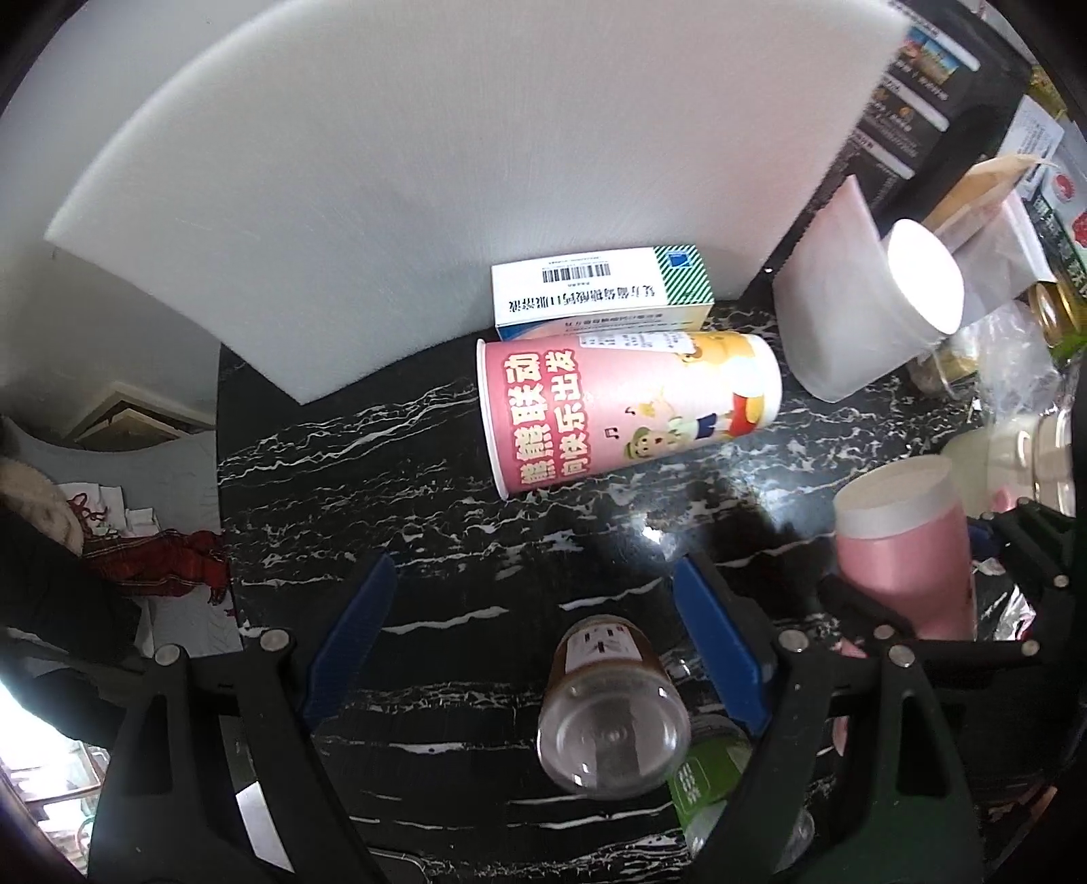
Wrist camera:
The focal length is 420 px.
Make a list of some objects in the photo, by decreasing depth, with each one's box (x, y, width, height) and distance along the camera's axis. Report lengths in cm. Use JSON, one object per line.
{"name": "pink paper cup", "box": [477, 332, 304, 167], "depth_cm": 19.7}
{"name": "clear plastic jar", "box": [537, 616, 153, 183], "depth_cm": 12.8}

